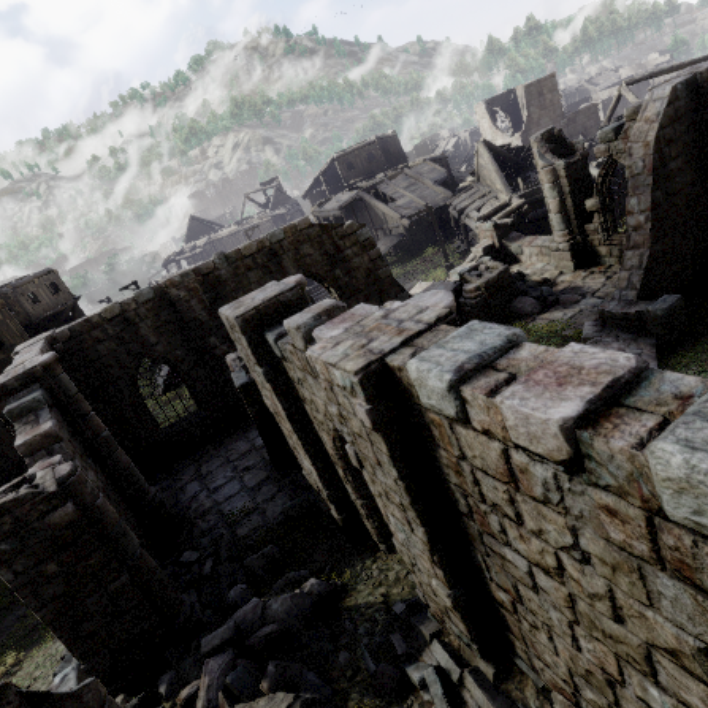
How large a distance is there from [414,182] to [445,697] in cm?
4081

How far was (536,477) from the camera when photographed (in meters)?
3.63

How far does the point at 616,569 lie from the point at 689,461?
4.70ft

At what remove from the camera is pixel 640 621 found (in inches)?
135

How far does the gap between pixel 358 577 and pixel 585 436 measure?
7982mm

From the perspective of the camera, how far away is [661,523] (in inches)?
108

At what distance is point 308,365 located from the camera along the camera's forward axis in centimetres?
760

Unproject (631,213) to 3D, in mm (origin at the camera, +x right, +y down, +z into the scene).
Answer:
(8004, -4075, 14241)

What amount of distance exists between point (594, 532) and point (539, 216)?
26.7m

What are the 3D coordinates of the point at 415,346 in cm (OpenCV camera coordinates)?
(61, -8, 491)

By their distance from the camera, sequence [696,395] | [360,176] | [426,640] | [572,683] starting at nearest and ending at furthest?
1. [696,395]
2. [572,683]
3. [426,640]
4. [360,176]

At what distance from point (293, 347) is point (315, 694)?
5.05 metres

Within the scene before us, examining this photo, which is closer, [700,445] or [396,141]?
[700,445]

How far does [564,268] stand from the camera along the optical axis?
20.5 m

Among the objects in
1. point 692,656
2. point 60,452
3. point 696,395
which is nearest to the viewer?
point 696,395

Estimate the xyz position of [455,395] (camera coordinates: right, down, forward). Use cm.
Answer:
(81, 32, 396)

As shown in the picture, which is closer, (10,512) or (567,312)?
(10,512)

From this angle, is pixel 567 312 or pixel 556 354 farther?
pixel 567 312

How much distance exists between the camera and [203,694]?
25.7ft

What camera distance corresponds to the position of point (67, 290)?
4329cm

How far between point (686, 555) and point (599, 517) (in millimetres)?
562

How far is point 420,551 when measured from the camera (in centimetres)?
614

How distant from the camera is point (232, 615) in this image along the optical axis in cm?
951
